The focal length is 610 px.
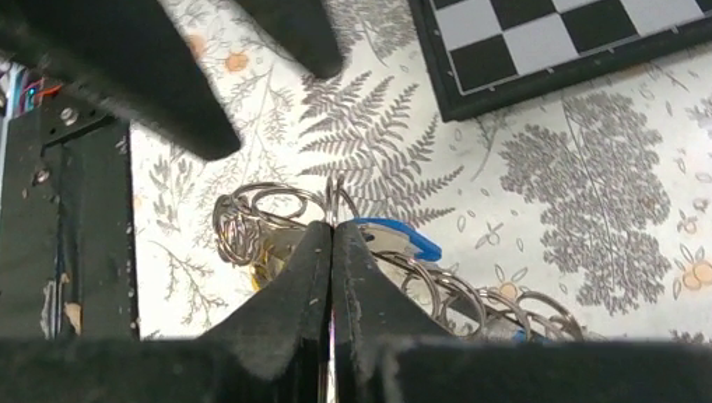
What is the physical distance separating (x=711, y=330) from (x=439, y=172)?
163 millimetres

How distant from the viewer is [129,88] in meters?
0.153

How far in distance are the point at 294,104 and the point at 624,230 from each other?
233 millimetres

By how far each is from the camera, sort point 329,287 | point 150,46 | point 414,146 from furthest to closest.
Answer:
point 414,146
point 150,46
point 329,287

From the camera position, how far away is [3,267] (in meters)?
0.456

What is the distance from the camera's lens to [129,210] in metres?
0.444

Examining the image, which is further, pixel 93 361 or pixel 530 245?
pixel 530 245

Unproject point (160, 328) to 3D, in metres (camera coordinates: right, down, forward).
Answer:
(-0.128, 0.082, 0.395)

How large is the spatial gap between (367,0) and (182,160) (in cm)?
18.5

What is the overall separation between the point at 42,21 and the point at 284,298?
0.327ft

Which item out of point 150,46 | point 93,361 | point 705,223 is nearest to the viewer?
point 93,361

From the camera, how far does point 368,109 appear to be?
412mm

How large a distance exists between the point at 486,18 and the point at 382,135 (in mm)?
101

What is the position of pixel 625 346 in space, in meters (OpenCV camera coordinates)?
(0.015, 0.008, 0.035)

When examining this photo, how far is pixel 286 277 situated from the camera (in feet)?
0.346

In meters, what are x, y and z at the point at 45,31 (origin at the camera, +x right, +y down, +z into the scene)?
(-0.075, -0.041, 0.141)

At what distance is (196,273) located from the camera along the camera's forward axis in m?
0.403

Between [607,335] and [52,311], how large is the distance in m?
0.358

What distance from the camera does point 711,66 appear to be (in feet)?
1.149

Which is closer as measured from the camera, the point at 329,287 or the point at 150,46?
the point at 329,287

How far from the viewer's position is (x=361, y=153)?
1.314 feet

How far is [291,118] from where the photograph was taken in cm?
43.0

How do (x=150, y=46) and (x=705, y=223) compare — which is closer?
(x=150, y=46)
